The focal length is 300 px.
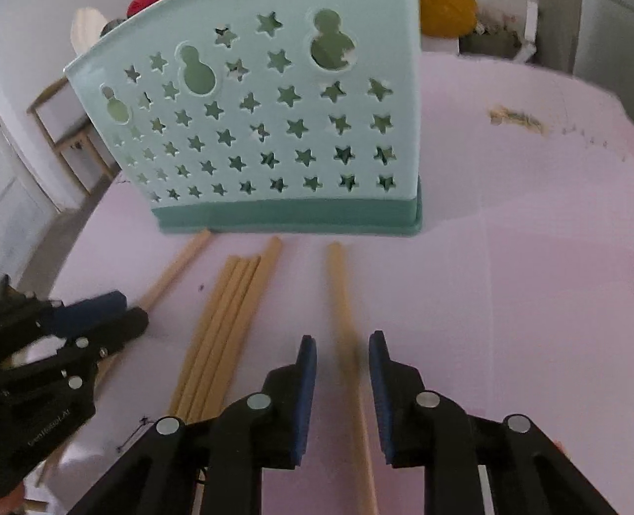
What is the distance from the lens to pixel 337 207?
0.528ft

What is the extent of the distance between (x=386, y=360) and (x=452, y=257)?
79mm

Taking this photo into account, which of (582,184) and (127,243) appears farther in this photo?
(127,243)

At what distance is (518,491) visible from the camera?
4.0 centimetres

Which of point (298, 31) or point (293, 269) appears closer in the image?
point (298, 31)

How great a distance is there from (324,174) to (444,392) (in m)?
0.115

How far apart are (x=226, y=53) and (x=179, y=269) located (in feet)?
0.433

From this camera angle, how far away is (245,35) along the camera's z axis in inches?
3.62

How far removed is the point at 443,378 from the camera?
114mm

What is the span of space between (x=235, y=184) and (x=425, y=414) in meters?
0.145

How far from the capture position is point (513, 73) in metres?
0.294

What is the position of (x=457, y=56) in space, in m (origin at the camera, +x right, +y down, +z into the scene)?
(0.200, -0.302, 0.343)

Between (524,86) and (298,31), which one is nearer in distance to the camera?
(298,31)

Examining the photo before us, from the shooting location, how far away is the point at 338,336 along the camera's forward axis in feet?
0.448

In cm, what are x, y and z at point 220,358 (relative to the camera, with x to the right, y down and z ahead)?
(-4.8, 4.9, 13.9)

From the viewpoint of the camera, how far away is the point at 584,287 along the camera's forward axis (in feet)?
0.389

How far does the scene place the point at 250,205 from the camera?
0.571 feet

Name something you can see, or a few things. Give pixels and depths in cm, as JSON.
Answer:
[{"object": "round pink table", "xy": [566, 290], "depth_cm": 12.1}]
